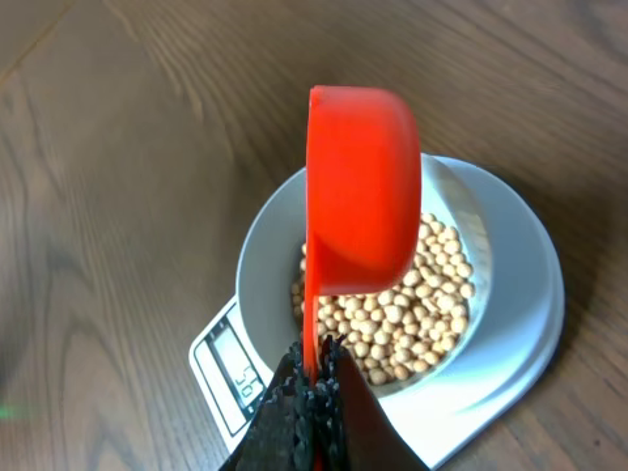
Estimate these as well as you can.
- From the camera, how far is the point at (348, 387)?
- 7.3 centimeters.
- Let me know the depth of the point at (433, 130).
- 29.6 centimeters.
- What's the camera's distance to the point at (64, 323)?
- 39.6 centimeters.
